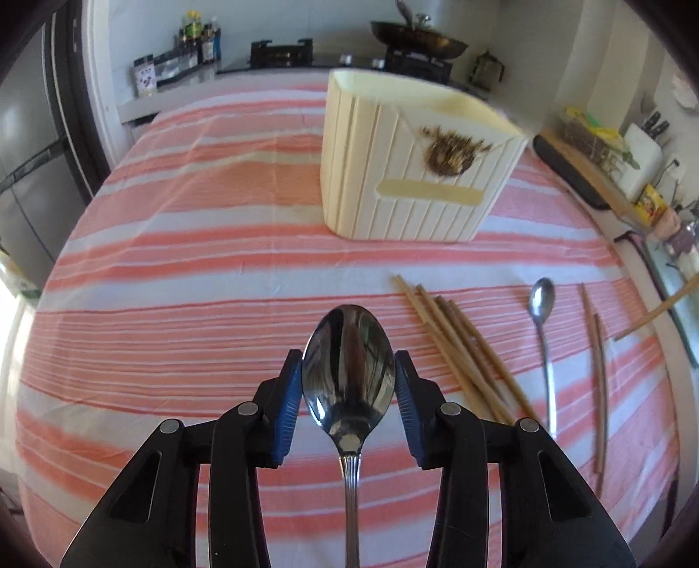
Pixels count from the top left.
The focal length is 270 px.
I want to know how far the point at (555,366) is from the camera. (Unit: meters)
0.181 meters.
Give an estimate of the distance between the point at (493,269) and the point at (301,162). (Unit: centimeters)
24.3 centimeters.
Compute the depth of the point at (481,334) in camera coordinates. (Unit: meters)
0.188 meters.
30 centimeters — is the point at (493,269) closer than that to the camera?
Yes.
